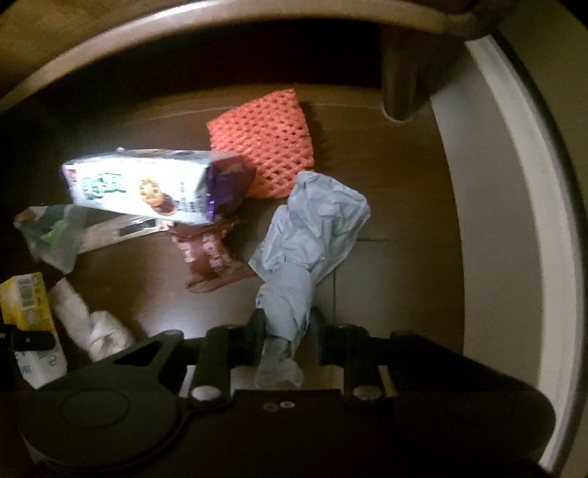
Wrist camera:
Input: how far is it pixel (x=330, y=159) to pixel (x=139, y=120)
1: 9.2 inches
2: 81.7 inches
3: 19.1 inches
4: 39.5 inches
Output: 1
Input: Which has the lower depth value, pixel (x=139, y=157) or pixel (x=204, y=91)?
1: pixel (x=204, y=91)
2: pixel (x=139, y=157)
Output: 2
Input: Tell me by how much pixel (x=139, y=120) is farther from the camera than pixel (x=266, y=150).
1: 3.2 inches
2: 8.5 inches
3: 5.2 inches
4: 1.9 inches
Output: 4
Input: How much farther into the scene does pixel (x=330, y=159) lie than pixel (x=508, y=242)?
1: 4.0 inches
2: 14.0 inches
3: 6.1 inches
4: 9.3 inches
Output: 1
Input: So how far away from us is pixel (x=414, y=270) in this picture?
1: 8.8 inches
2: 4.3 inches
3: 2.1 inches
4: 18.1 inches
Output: 1
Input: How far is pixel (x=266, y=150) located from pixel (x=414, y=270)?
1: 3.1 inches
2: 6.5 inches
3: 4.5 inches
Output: 2
